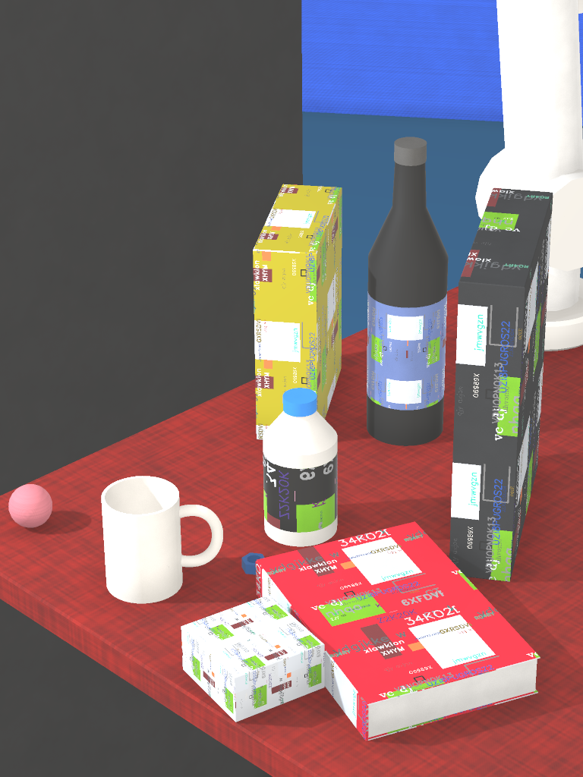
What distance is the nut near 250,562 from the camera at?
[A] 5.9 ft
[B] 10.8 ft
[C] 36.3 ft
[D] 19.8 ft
[A] 5.9 ft
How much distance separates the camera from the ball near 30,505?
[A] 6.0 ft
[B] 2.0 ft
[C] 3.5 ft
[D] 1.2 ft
[A] 6.0 ft
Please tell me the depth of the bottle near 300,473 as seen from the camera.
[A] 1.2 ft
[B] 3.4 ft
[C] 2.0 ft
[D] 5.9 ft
[D] 5.9 ft
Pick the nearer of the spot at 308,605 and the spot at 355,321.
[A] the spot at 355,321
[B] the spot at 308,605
[B] the spot at 308,605
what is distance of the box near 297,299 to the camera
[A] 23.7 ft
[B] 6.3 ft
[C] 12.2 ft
[B] 6.3 ft
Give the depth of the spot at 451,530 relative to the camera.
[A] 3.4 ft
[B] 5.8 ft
[B] 5.8 ft
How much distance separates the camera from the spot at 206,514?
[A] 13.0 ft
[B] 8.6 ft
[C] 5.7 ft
[C] 5.7 ft
